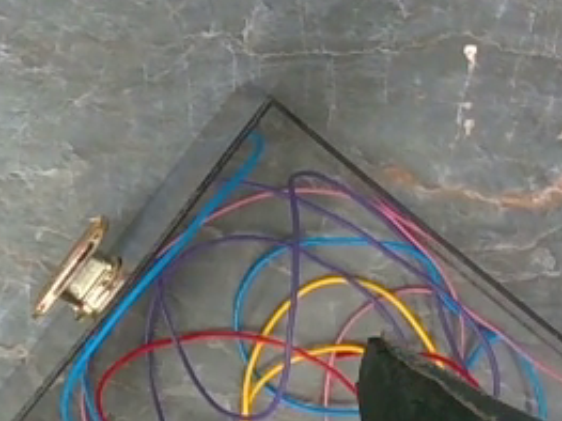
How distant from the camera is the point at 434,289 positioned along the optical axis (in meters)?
0.320

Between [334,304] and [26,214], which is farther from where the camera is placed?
[334,304]

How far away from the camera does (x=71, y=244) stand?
0.294m

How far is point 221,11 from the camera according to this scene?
289 mm

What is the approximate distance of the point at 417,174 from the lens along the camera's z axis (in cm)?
31.3

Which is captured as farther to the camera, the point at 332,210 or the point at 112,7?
the point at 332,210

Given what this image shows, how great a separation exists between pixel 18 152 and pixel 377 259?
0.135m

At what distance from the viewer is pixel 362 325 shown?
12.52 inches

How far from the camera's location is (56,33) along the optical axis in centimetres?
28.0

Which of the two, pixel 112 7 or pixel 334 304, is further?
pixel 334 304

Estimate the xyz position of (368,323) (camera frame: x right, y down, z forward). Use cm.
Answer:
(3.2, 4.2, 31.8)

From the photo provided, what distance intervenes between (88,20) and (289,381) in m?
0.150

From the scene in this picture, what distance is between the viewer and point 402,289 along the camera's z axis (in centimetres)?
31.7

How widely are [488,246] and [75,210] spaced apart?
0.151 m

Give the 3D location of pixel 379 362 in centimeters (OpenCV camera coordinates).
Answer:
(1.6, 2.5, 14.3)

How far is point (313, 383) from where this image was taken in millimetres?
318

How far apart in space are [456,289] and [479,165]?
4.6cm

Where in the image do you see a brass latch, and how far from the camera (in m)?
(77, 270), 0.255 m
